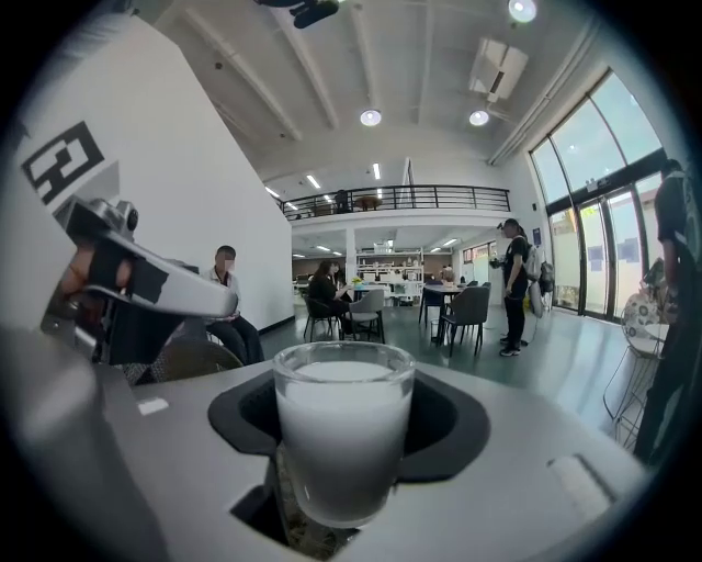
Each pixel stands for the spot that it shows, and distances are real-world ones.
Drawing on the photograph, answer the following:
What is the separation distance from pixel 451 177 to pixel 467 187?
0.600 meters

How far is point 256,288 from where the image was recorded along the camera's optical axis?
2124mm

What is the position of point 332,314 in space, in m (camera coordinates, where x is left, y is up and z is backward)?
(0.218, -0.449, -2.045)

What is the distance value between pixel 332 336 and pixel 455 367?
5.573 ft

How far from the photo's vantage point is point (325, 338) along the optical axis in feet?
7.702

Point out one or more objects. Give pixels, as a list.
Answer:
- frosted cup (343,439)

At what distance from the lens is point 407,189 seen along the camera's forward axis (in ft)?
15.129

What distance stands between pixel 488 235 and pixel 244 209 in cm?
687.3

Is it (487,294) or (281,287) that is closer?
(487,294)

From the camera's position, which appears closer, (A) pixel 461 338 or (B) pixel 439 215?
(A) pixel 461 338

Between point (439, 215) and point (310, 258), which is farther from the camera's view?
point (310, 258)

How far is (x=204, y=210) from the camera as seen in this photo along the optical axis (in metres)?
1.293

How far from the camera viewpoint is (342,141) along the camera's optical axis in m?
4.174

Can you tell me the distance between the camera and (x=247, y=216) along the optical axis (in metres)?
1.944

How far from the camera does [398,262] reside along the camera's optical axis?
4547 mm

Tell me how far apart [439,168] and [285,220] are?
180.19 inches

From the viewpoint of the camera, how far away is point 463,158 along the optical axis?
378.8 cm

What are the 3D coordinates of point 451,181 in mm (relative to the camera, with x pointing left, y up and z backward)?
(-2985, 2873, -4006)
